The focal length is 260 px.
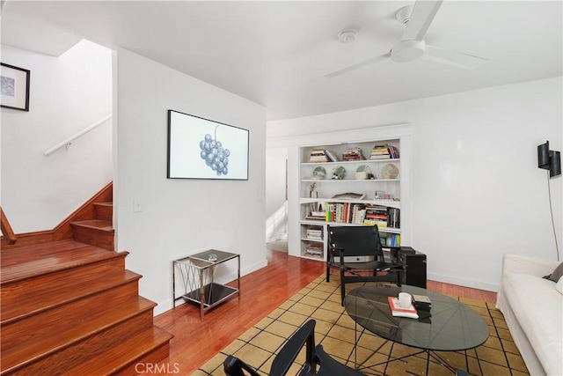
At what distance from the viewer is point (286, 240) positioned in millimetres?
5676

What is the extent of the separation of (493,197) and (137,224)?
13.0 ft

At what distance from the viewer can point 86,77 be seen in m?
3.03

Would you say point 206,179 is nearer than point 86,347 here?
No

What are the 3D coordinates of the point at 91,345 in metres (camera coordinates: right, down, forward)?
(-1.23, 1.02, 1.68)

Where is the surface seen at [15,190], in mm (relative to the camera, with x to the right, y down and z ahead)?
(-2543, 25, 2467)

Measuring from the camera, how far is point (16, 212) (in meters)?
2.47

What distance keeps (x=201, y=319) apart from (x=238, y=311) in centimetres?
36

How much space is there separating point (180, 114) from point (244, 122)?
1049mm

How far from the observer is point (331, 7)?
5.64 feet

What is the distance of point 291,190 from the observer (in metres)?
4.54

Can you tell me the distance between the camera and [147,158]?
2457 millimetres

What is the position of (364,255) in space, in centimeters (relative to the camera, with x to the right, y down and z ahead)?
(105, 85, 326)

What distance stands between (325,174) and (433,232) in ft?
6.03

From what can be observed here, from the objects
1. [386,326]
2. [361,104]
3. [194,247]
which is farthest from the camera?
[361,104]

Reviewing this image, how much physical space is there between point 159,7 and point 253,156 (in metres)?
2.19

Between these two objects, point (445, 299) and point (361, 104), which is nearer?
point (445, 299)

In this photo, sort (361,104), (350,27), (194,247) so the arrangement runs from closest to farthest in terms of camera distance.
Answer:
(350,27) → (194,247) → (361,104)

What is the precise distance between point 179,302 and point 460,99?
163 inches

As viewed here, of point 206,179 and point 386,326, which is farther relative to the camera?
point 206,179

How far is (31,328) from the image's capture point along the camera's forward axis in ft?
5.28

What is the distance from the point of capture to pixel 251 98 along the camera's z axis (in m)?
3.55

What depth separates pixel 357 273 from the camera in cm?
367
